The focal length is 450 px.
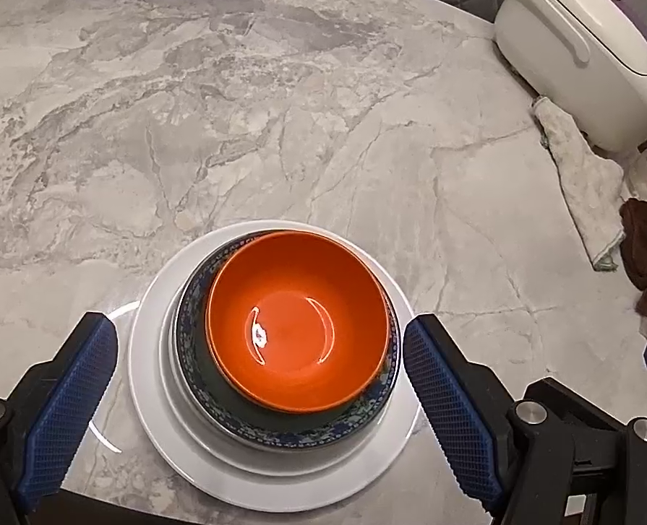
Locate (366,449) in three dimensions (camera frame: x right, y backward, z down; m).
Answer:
(0.033, -0.297, 0.134)

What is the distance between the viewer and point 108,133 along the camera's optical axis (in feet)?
1.174

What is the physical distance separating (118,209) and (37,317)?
112mm

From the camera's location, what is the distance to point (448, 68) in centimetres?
57.0

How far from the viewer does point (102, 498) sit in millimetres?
244

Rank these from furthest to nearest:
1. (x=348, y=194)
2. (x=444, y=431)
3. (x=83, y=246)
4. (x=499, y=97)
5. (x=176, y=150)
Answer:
(x=499, y=97), (x=348, y=194), (x=176, y=150), (x=83, y=246), (x=444, y=431)

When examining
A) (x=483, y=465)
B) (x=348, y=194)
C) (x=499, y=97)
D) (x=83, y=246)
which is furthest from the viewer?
(x=499, y=97)

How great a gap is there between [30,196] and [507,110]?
1.962ft

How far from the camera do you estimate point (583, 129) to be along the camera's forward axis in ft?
1.869

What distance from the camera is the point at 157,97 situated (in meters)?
0.393

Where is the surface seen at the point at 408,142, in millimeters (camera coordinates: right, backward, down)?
(96, -471, -129)

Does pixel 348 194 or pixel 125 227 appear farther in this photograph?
pixel 348 194

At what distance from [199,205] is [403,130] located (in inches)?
9.80

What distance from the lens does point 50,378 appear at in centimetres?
8.6

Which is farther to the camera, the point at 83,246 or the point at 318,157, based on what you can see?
the point at 318,157

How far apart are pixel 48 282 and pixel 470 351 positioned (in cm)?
35.8

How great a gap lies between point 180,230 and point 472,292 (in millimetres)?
273

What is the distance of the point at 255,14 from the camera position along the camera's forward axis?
496 mm

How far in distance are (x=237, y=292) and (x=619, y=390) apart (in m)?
0.458

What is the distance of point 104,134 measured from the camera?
357 mm

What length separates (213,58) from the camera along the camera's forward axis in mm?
438

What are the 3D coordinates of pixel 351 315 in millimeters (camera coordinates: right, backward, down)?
(19, -289, 35)

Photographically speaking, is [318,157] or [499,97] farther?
[499,97]
